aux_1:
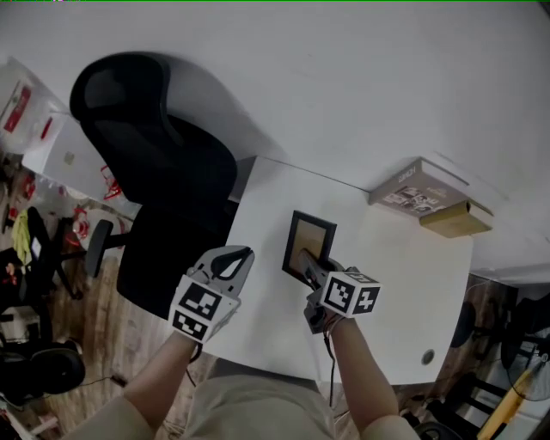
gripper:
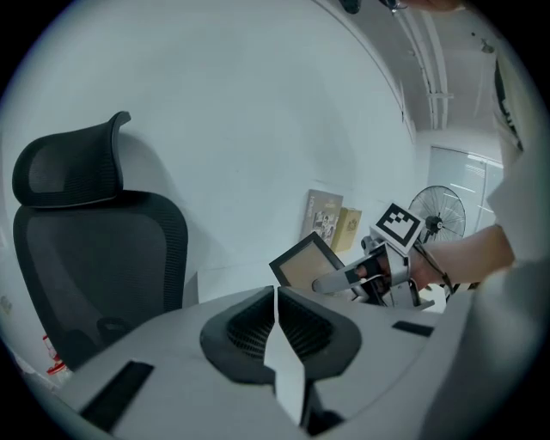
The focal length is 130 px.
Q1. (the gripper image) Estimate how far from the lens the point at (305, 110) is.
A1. Roughly 13.7 inches from the viewpoint.

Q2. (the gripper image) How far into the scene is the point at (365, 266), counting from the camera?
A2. 6.4 inches or so.

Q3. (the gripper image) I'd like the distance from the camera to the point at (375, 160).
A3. Roughly 26.0 inches from the viewpoint.

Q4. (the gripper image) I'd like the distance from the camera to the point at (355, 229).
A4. I'd say 25.1 inches.

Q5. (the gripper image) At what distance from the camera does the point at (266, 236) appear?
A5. That's 16.9 inches.

